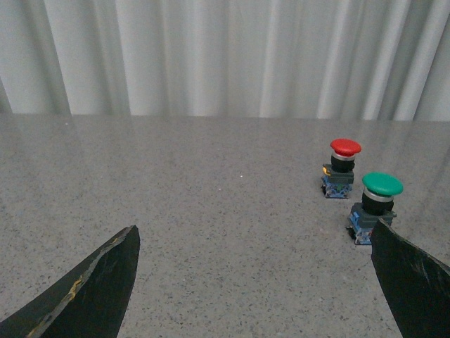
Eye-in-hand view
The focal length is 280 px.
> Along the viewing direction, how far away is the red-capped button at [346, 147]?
~0.356 m
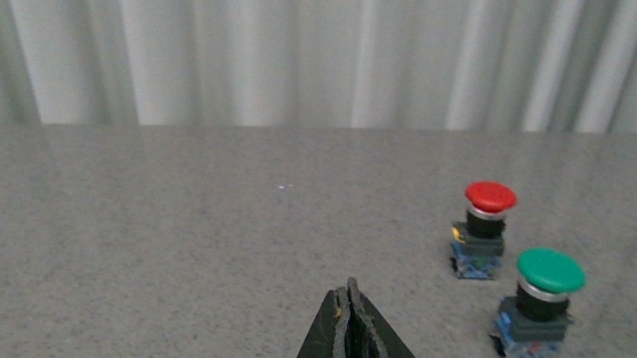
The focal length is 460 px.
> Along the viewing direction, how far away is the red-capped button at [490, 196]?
~0.347 m
